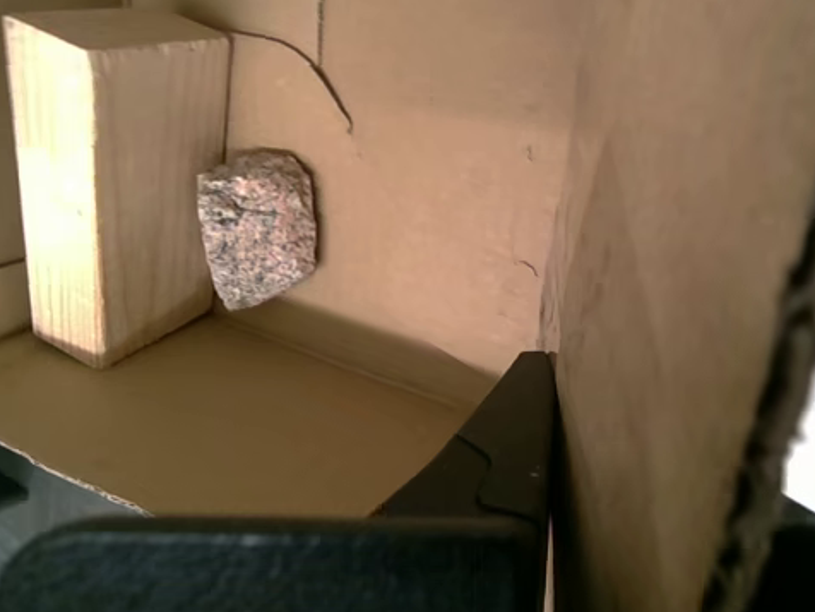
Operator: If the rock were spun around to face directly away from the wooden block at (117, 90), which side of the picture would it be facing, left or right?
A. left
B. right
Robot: B
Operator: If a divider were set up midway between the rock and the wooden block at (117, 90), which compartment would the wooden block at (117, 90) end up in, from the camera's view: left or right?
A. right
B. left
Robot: B
